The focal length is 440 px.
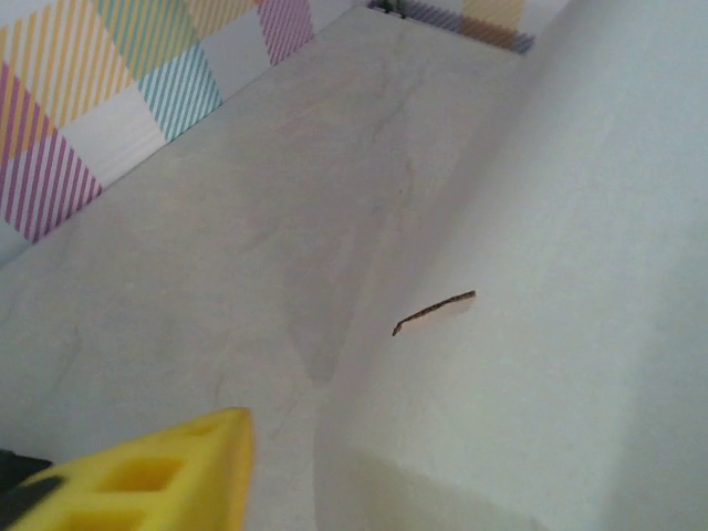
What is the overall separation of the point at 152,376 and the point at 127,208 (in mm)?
192

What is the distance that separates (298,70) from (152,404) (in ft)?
1.434

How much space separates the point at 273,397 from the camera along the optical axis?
328mm

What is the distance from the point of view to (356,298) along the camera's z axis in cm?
37.1

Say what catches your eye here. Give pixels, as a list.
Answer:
- card [553, 332]

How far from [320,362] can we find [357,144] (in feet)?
0.824

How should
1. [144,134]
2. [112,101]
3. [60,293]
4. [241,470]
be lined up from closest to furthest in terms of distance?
1. [241,470]
2. [60,293]
3. [112,101]
4. [144,134]

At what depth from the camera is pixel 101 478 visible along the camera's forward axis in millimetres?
63

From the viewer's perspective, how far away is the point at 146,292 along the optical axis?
0.387 m

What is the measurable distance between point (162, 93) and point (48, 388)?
312mm

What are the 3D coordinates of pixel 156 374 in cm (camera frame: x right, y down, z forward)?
(-15.2, 8.6, 34.4)

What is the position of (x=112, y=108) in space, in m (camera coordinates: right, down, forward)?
(-0.235, -0.158, 0.430)

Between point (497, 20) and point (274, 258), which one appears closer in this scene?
point (274, 258)

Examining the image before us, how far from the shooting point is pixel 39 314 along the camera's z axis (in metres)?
0.381

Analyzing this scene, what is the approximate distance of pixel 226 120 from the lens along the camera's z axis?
0.514 meters

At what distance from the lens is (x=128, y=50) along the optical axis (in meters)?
0.415

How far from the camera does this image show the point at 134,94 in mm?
441
